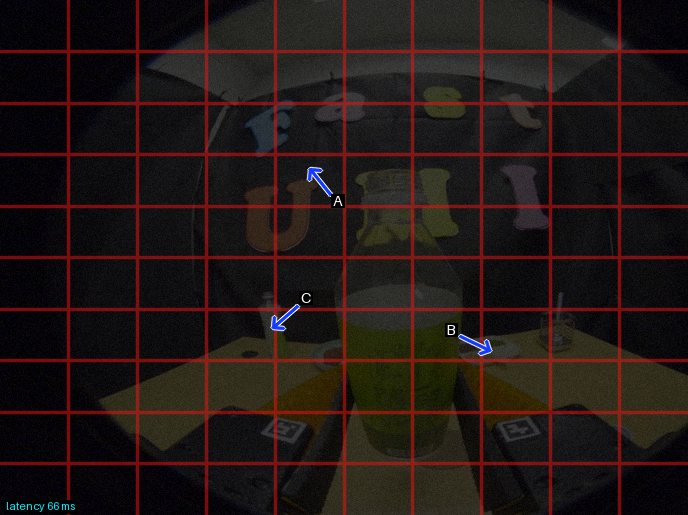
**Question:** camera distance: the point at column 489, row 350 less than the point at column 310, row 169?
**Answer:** yes

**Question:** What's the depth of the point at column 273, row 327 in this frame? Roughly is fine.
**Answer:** 582 mm

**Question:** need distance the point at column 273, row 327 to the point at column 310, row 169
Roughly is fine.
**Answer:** 658 mm

